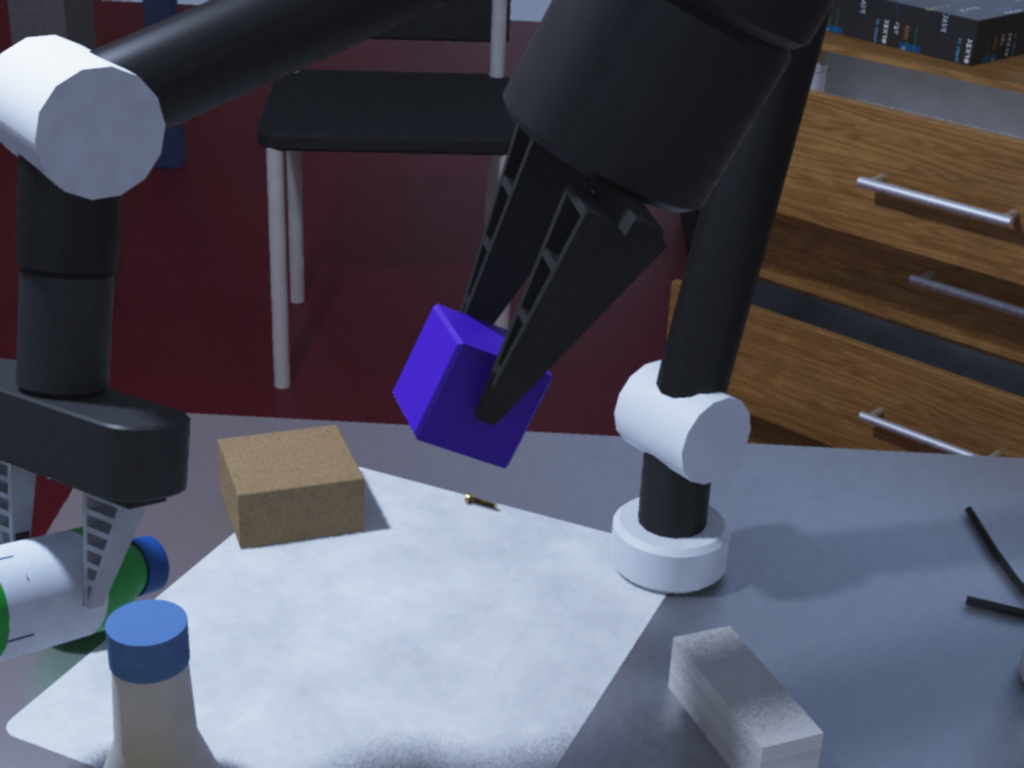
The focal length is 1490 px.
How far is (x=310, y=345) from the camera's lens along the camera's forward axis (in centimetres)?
275.8

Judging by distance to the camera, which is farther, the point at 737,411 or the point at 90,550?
the point at 737,411

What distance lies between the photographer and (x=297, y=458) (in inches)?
41.40

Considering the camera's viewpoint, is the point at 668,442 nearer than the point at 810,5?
No

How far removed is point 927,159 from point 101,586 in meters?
1.062

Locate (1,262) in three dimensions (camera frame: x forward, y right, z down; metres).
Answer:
(3.063, -1.053, -0.251)

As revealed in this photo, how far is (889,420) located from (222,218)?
1990 mm

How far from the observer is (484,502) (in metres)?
1.083

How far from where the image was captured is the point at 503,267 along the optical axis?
46.7 centimetres

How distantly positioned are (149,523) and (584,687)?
34.6 cm

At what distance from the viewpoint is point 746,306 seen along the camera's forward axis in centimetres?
93.9

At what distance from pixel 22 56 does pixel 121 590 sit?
26.0 cm

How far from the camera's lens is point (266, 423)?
119.1 centimetres

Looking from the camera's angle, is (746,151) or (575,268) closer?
(575,268)

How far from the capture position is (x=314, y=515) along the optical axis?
3.381ft

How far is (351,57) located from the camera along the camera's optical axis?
4.722 meters

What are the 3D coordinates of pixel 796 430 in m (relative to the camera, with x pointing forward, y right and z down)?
(1.837, 0.352, 0.058)
